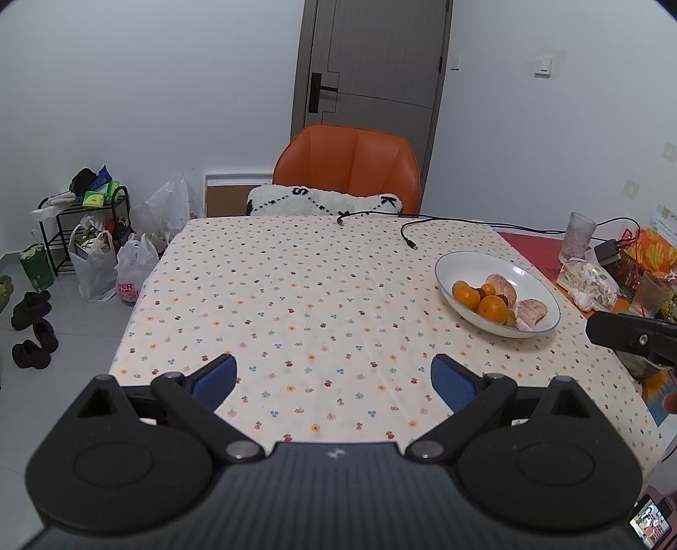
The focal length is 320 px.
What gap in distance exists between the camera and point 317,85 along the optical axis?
4.817 ft

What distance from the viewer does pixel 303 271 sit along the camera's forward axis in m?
0.46

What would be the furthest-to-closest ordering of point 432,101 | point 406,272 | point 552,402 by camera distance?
1. point 432,101
2. point 406,272
3. point 552,402

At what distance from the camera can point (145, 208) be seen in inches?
54.11

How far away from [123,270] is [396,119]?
5.550 feet

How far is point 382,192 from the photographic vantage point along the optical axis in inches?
38.62

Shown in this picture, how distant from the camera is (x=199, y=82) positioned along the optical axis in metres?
1.32

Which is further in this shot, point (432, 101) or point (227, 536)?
point (432, 101)

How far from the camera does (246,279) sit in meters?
0.43

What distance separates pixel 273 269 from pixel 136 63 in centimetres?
169.3

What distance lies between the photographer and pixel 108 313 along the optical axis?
1.33 m

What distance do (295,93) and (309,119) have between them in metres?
0.17

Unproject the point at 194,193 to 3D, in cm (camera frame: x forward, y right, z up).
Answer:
(152.5, -76.0, 47.9)

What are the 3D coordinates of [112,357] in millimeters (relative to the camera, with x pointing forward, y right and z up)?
(1132, -1009, -333)

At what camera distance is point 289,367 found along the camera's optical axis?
307 millimetres

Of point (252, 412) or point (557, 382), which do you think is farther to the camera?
point (252, 412)

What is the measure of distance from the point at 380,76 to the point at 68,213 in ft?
6.49

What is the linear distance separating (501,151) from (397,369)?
4.353 feet

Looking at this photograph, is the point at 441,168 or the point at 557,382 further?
the point at 441,168

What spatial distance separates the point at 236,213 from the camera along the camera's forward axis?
165.6 cm

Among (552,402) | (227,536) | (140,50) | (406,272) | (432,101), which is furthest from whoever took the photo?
(432,101)

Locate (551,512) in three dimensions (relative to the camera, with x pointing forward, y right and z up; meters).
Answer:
(0.034, 0.038, -0.040)

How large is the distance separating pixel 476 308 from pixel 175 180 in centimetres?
157.1
